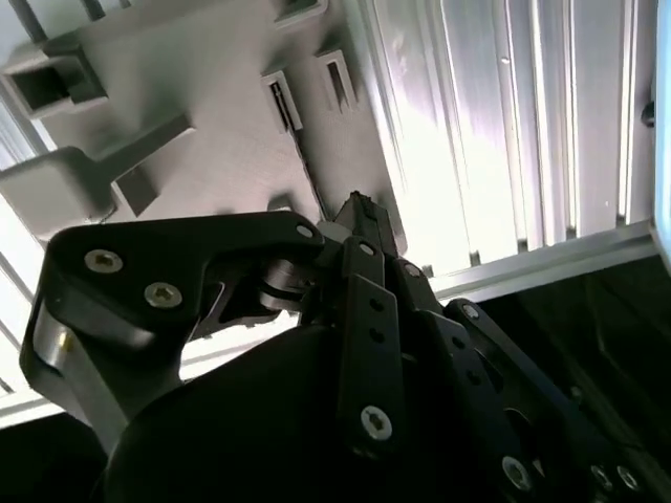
pixel x=469, y=45 z distance from camera ... 26 cm
pixel x=122, y=132 distance from viewpoint ... 27 cm
pixel x=44, y=22 depth from viewpoint ... 25 cm
range pixel x=391, y=450 to pixel x=315, y=178 ... 24 cm
pixel x=241, y=101 depth from viewpoint ... 27 cm
pixel x=322, y=145 distance from lens ... 28 cm
pixel x=322, y=145 distance from pixel x=122, y=132 ... 13 cm
distance pixel x=44, y=22 to pixel x=241, y=101 ... 12 cm
